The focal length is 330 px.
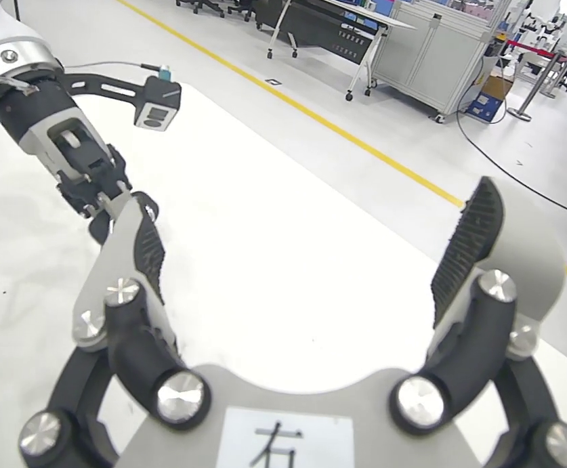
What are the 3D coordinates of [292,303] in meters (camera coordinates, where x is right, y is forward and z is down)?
(0.015, 0.404, 0.081)

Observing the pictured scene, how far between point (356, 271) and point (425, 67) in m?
3.31

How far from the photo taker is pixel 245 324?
1.221 ft

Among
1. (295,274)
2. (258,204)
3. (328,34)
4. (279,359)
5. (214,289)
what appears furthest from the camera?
(328,34)

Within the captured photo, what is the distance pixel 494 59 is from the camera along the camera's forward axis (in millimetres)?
2909

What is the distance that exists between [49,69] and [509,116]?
493.0cm

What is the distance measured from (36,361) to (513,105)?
212.74 inches

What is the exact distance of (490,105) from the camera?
3398 mm

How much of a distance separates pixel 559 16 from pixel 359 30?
5.00 meters

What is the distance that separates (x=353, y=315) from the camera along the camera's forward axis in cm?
40.9

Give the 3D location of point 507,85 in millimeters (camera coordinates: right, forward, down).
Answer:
(2528, 3258, -1630)

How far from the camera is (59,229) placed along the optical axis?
1.312 ft

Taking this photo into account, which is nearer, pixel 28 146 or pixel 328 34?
pixel 28 146

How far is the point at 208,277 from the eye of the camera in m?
0.40

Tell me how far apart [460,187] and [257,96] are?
1.75 meters

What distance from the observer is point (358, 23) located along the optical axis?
2.78 m

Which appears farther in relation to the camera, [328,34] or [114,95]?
[328,34]

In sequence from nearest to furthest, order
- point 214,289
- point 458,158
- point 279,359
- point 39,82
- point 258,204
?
point 39,82, point 279,359, point 214,289, point 258,204, point 458,158

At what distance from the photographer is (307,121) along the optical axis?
248.9 cm

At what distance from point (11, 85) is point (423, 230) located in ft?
6.24

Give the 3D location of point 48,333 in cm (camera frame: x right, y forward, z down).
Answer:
(-22.7, 32.2, 9.7)

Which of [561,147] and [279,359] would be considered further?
[561,147]

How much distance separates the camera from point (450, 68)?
282.3 cm
